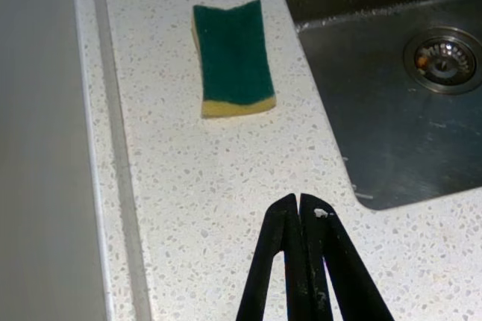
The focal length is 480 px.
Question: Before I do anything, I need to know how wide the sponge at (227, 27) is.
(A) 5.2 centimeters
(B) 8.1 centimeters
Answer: A

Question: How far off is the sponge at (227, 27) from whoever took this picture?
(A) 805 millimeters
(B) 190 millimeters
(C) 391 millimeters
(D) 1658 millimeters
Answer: C

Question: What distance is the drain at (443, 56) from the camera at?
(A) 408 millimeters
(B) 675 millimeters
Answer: B

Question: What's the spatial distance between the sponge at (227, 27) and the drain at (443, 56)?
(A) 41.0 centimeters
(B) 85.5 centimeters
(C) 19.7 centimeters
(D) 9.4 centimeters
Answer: A

